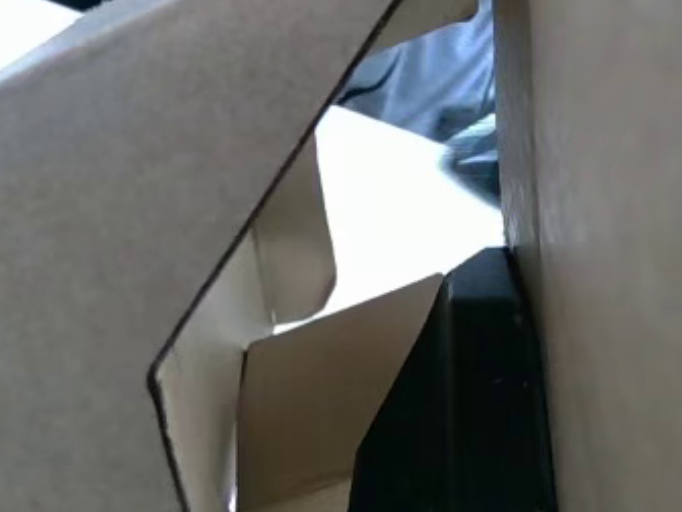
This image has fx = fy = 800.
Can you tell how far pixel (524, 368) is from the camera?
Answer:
6.9 cm, roughly.
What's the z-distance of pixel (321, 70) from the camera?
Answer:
About 5.5 cm.
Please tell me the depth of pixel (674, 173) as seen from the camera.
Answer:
The depth is 5.1 cm.
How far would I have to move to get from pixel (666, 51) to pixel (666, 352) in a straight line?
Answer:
Approximately 2.0 cm.
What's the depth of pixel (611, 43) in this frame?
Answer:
I'd say 6.0 cm.
